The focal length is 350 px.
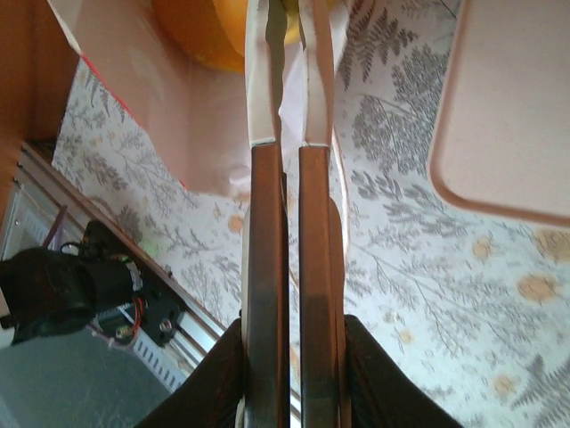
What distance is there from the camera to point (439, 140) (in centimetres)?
27.4

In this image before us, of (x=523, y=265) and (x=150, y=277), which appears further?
(x=150, y=277)

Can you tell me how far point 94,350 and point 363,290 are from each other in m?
0.425

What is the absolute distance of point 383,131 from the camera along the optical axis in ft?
0.981

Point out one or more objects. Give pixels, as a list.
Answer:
- bun (200, 30)

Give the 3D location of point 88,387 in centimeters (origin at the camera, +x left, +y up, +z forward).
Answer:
(30.0, -25.7, 52.0)

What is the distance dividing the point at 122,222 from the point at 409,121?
0.383 metres

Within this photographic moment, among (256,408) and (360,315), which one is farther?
(360,315)

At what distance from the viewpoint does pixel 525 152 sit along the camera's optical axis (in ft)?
0.816

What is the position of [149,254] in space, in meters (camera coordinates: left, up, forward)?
(0.178, -0.048, 0.449)

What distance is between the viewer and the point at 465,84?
0.264m

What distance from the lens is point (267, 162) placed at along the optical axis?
84 mm

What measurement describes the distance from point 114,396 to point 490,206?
53.2 centimetres

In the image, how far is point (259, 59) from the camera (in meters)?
0.090

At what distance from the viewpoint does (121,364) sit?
18.92 inches

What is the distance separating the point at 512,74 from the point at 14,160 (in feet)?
2.303

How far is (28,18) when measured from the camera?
1.575ft

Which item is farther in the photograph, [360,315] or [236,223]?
[236,223]
